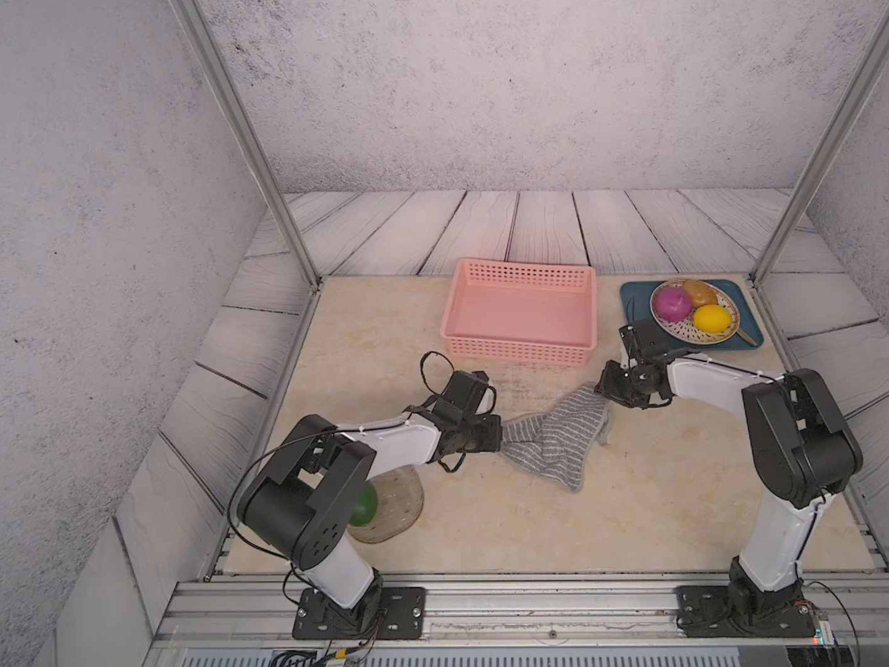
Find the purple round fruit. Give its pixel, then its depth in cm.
(671, 302), 108.9 cm
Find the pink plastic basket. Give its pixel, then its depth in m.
(545, 303), 1.180 m
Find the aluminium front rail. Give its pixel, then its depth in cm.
(594, 612), 75.9 cm
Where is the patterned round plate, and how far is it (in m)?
(693, 336), 1.095 m
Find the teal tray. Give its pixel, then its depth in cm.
(636, 296), 117.6 cm
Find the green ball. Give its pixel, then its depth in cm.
(362, 513), 80.2 cm
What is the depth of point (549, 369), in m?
1.052
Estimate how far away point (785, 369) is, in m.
1.063
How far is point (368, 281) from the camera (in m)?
1.248
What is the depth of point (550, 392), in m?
1.012
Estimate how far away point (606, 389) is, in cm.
88.9
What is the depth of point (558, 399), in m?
0.996
